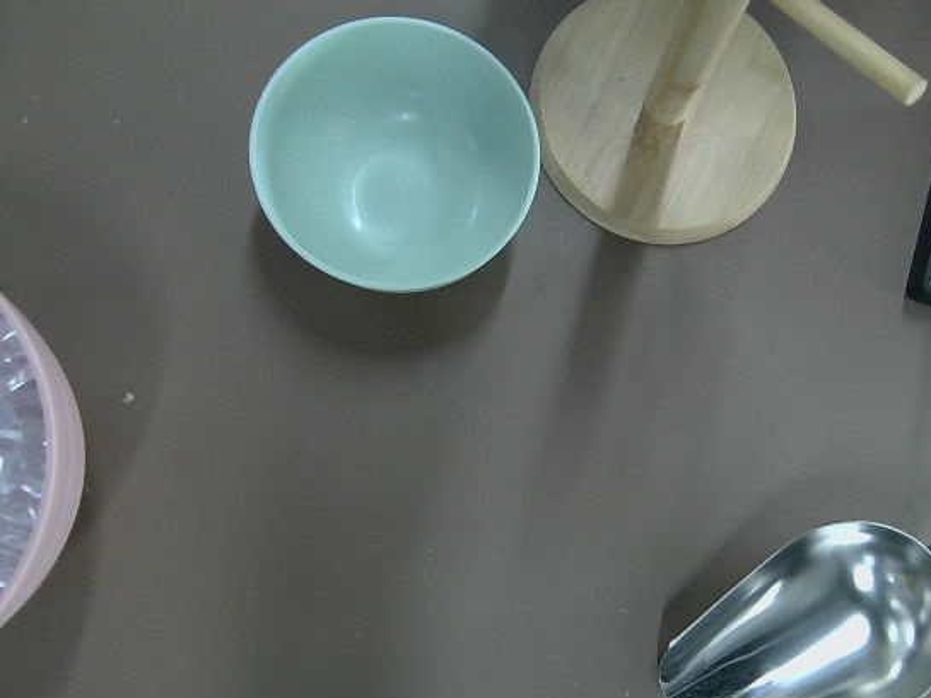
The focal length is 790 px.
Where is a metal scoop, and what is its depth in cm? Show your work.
Pixel: (837, 635)
Endpoints: (857, 522), (921, 697)
Apparent span = √((921 − 857)² + (697 − 522)²) = 186 px
Physical span ≈ 9.3 cm
Distance = focal length × physical span / apparent span = 790 × 9.3 / 186 = 39.5 cm
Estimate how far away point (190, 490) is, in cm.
39.7
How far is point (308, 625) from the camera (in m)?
0.40
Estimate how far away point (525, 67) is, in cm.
44.0
